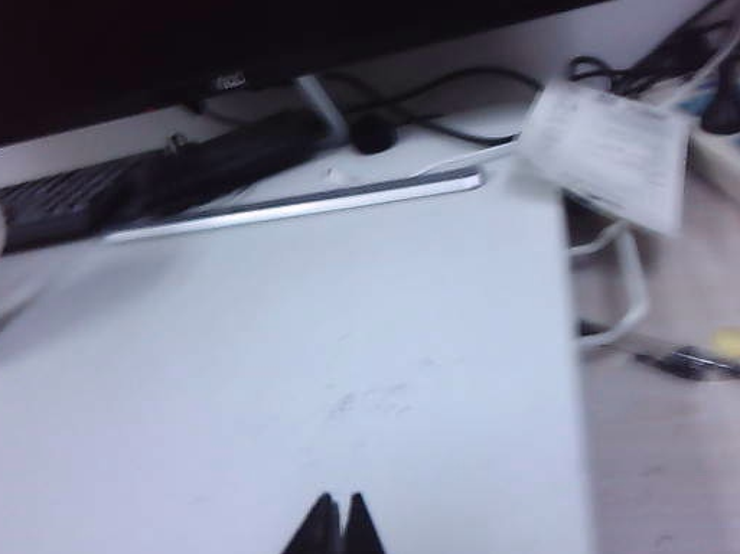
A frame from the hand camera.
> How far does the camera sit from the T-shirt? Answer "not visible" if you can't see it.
not visible
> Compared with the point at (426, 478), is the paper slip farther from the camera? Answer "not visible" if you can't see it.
Yep.
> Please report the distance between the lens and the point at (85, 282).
47.6 centimetres.
